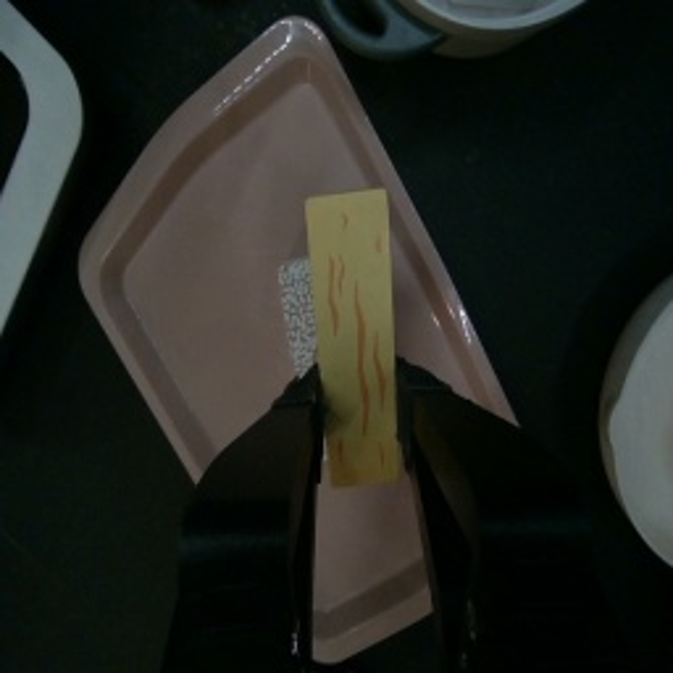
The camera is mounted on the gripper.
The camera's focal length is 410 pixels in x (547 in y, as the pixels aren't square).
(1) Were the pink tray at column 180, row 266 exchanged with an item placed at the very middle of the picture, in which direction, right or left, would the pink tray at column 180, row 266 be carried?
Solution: Right.
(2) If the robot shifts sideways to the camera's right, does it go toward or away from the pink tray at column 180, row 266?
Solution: Away from.
